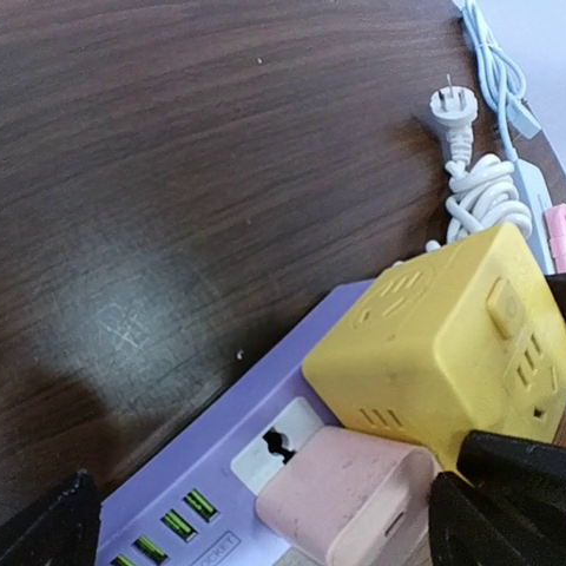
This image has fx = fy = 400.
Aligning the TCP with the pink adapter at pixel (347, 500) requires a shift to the right.
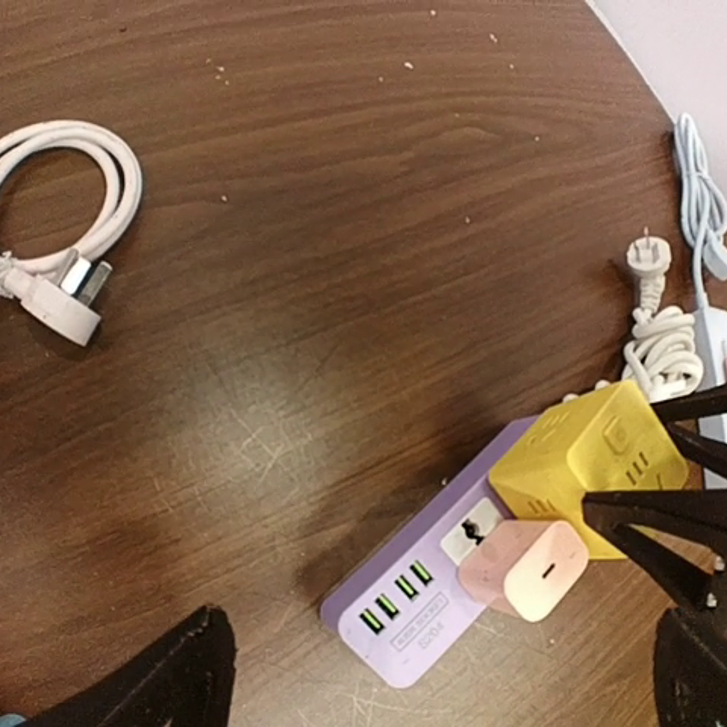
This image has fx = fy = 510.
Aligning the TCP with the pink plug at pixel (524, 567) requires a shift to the right.
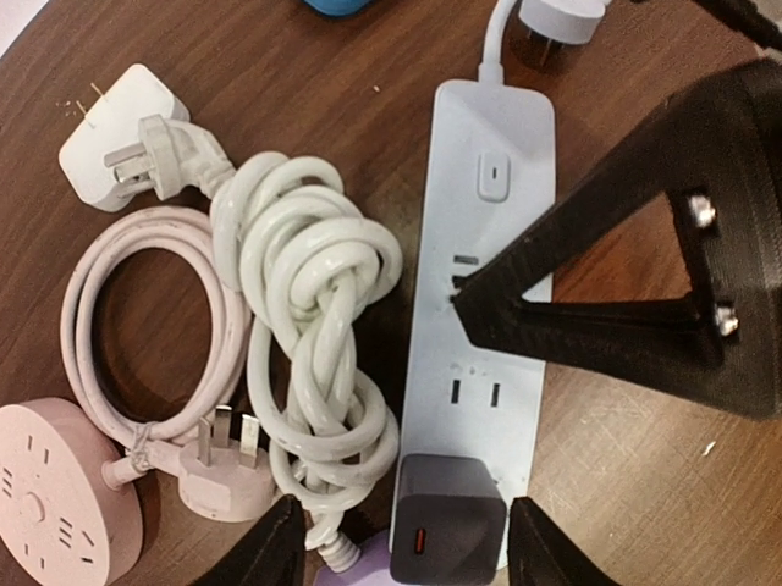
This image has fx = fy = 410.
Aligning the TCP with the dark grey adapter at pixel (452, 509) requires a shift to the right.
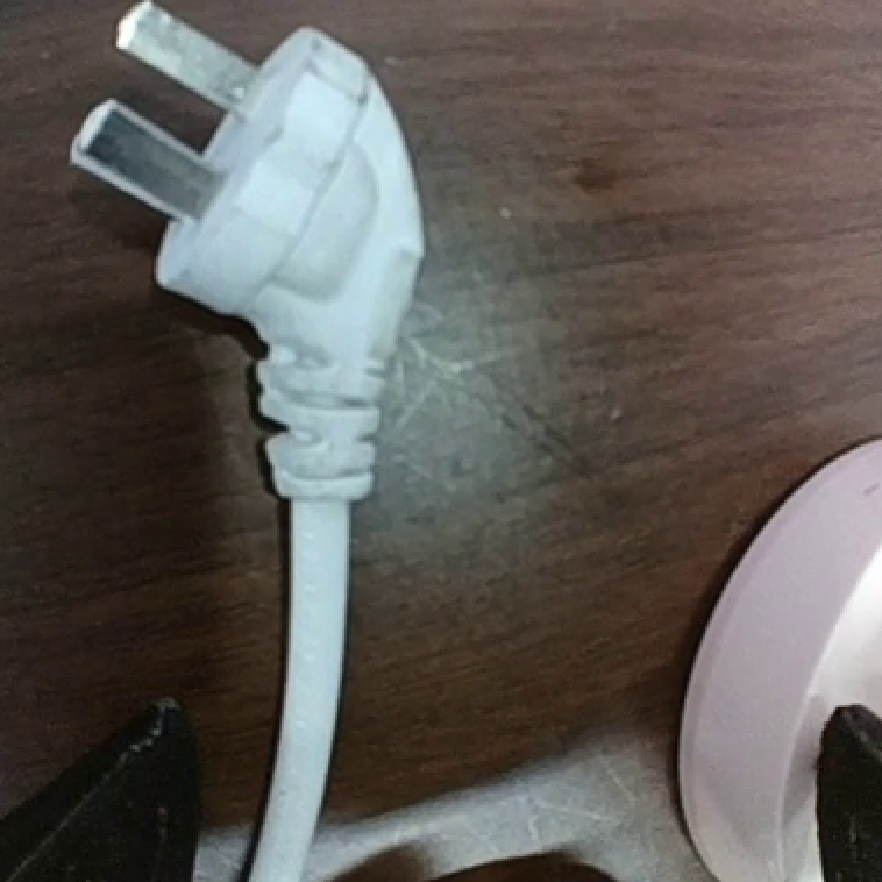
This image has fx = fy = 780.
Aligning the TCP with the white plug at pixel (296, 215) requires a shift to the left.
